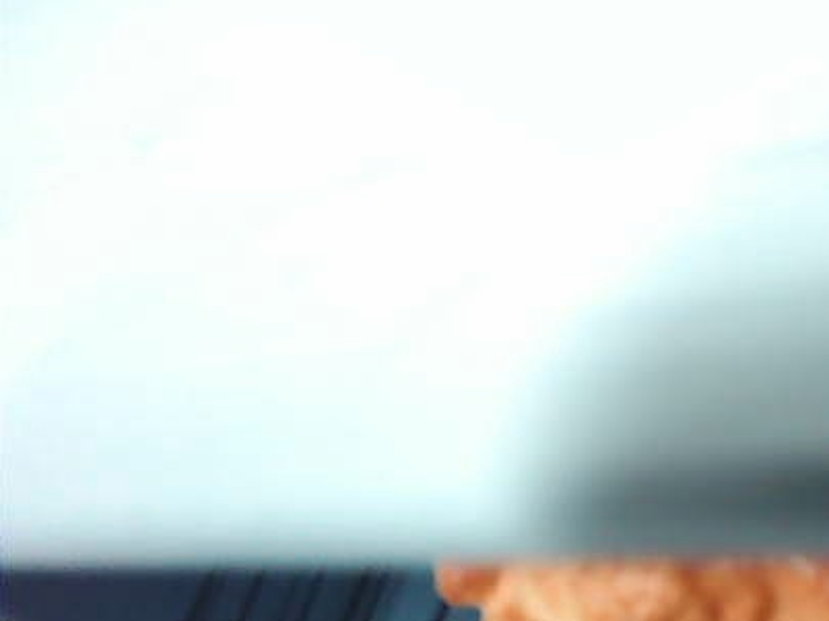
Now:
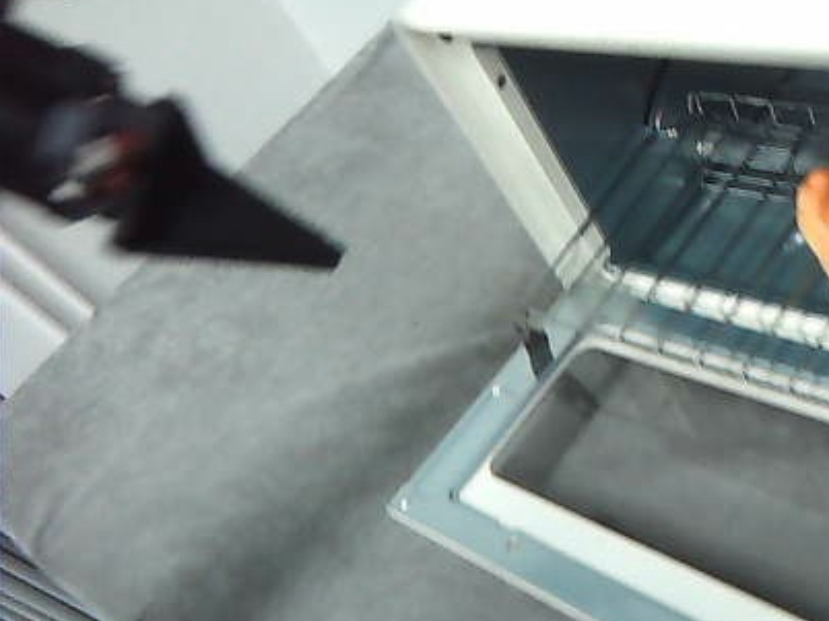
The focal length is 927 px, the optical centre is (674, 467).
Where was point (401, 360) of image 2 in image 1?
out of view
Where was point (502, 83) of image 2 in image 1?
out of view
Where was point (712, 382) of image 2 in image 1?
out of view
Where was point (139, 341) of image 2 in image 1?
out of view
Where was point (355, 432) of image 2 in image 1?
out of view
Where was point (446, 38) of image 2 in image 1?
out of view
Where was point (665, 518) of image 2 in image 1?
out of view
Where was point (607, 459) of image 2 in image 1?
out of view
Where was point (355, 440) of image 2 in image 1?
out of view
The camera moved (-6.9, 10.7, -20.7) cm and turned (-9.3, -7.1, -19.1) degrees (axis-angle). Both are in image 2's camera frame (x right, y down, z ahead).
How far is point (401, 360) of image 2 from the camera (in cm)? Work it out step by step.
Same point in image 1: out of view, so can't triangulate
Depth by eye ≈ 59.6 cm
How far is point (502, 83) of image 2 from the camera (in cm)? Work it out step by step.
Same point in image 1: out of view, so can't triangulate
Depth by eye ≈ 41.0 cm
